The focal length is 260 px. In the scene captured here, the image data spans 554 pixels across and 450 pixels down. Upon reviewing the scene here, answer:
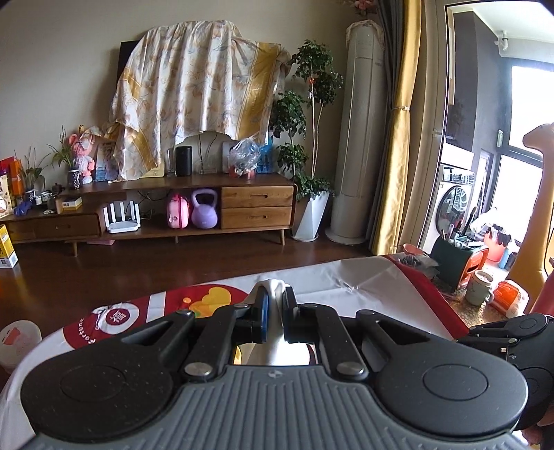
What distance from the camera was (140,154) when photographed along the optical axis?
1549 mm

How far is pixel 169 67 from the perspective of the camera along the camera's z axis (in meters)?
1.384

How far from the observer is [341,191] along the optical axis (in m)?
1.915

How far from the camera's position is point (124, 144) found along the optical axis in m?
1.426

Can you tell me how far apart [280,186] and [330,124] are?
640 mm

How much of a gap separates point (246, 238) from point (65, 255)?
4.604ft

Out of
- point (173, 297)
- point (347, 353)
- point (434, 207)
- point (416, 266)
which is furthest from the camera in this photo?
point (434, 207)

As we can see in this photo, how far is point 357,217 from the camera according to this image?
75.47 inches

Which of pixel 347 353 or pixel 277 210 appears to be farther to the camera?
pixel 277 210

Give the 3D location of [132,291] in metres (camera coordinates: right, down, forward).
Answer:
(-0.791, 0.341, 1.262)

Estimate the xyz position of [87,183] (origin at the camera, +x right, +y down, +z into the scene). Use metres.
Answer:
(-1.322, -0.331, 1.471)

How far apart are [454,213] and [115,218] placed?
2.820 metres

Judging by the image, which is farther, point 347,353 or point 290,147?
point 290,147

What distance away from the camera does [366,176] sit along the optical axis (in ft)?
5.849

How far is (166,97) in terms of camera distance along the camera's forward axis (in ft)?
4.784

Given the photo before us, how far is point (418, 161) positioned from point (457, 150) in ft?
1.825

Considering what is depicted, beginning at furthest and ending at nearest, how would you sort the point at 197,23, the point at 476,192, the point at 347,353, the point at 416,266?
the point at 476,192 → the point at 197,23 → the point at 416,266 → the point at 347,353

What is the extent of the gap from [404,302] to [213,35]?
1818 mm

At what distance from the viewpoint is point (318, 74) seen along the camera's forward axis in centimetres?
156.9

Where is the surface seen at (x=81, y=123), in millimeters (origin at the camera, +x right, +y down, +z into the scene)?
(-1380, -769, 1356)

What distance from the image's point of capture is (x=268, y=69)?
1.603m

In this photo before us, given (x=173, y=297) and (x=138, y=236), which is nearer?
(x=173, y=297)

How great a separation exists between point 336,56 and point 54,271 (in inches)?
101.59
